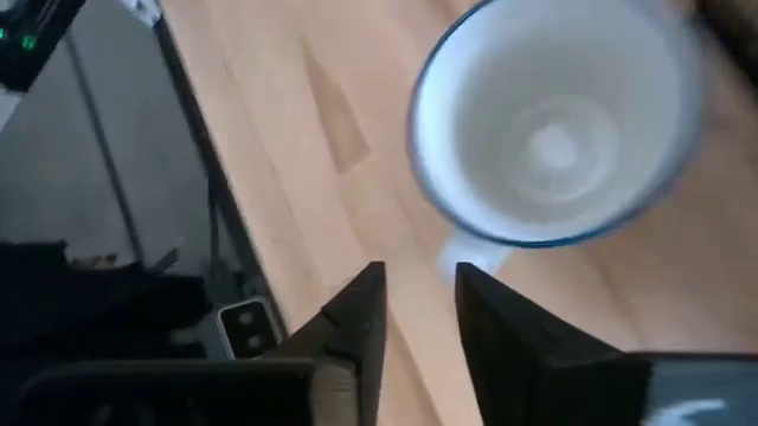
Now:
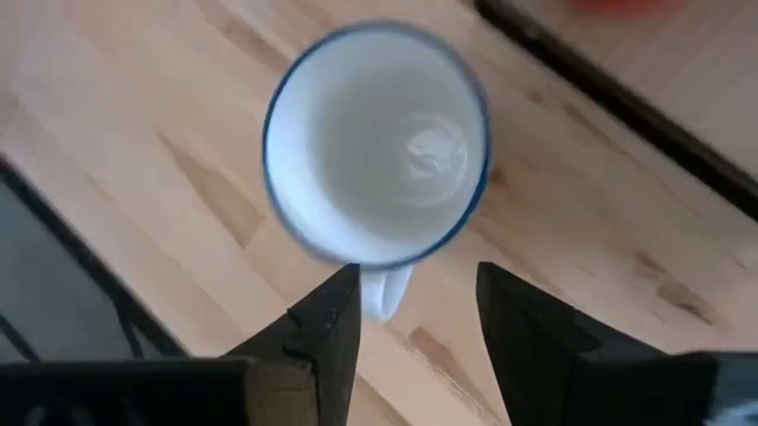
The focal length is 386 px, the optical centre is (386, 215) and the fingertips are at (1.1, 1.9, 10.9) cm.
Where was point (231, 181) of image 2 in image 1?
[351, 110]
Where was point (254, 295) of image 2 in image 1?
[331, 224]
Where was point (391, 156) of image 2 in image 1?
[519, 139]
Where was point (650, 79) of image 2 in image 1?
out of view
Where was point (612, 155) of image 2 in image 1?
out of view
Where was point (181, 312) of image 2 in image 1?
[262, 213]
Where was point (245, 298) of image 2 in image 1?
[323, 226]
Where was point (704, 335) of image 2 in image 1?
out of view
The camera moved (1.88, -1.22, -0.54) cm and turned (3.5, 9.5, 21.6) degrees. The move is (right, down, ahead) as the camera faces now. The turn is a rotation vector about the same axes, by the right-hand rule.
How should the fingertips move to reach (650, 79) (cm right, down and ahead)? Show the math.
Match in image 1: out of view, so can't triangulate
Estimated depth ≈ 19.4 cm
Right of the camera ≈ 13.5 cm
Down from the camera ≈ -6.9 cm
Offset = (right, down, depth) − fingertips = (13.5, -6.9, 19.4) − (1.1, 1.9, 10.9) = (12.4, -8.8, 8.5) cm
Between the fingers? no
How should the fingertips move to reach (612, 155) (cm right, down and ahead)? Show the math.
Match in image 1: out of view, so can't triangulate
Estimated depth ≈ 20.4 cm
Right of the camera ≈ 12.1 cm
Down from the camera ≈ -3.2 cm
Offset = (right, down, depth) − fingertips = (12.1, -3.2, 20.4) − (1.1, 1.9, 10.9) = (11.0, -5.1, 9.5) cm
Between the fingers? no
